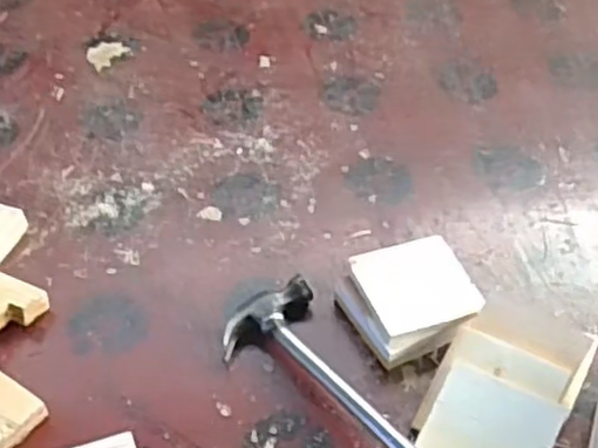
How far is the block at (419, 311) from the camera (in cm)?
66.4
